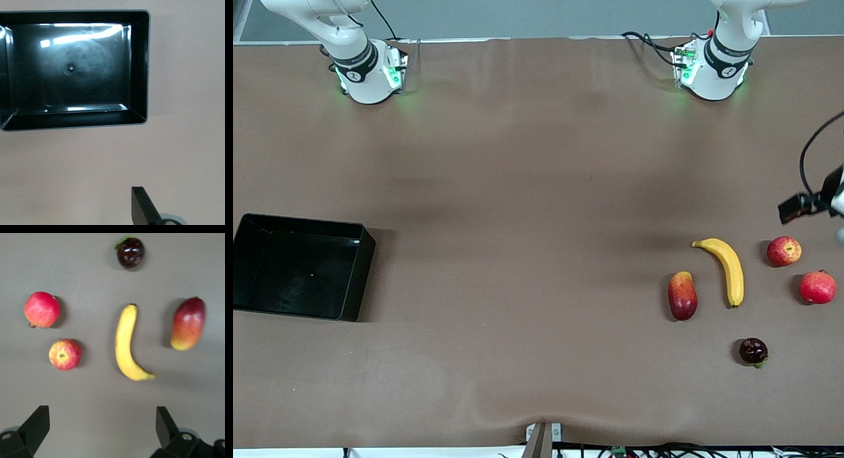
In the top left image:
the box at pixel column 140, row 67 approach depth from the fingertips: 0.396 metres.
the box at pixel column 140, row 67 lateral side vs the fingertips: Right.
